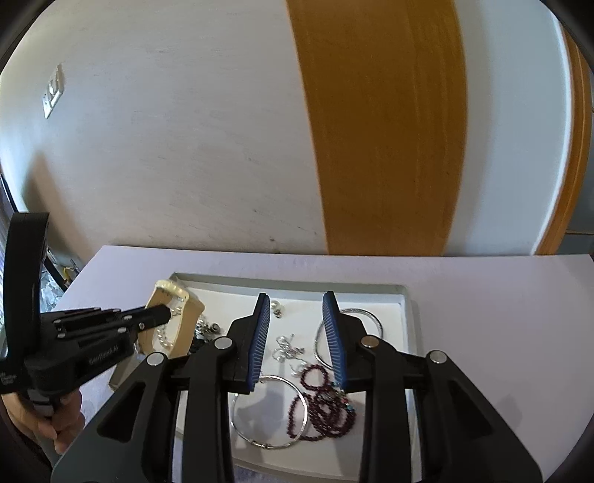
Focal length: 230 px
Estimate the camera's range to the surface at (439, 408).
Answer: Roughly 0.042 m.
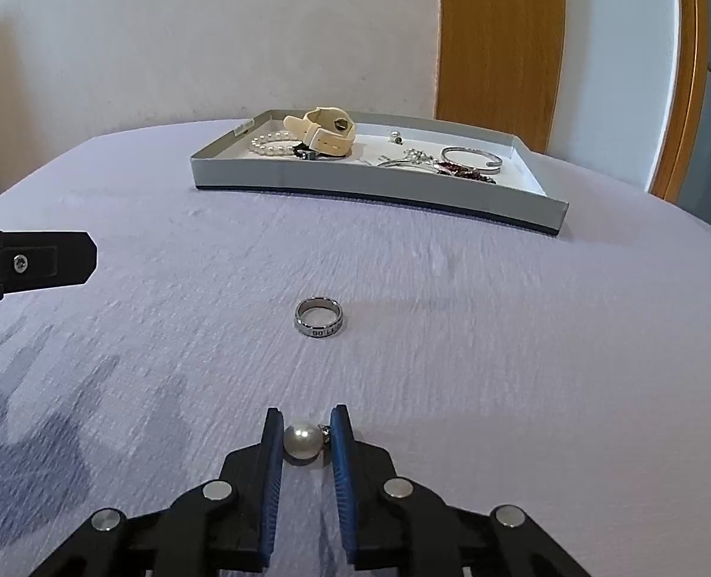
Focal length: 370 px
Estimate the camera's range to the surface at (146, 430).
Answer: Roughly 0.116 m.
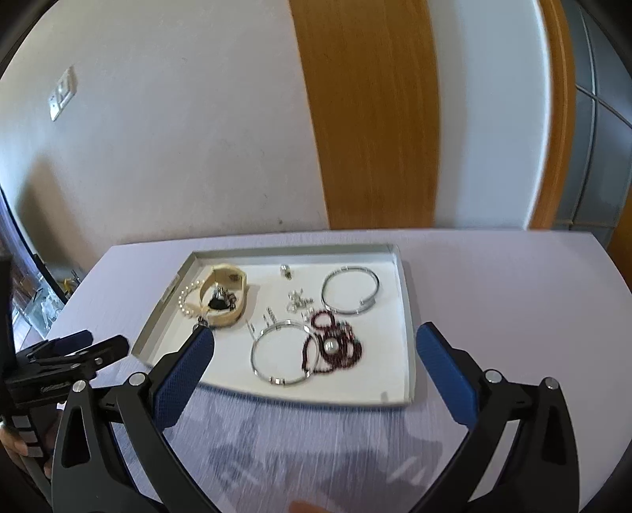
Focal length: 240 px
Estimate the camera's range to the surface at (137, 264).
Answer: Roughly 0.405 m.
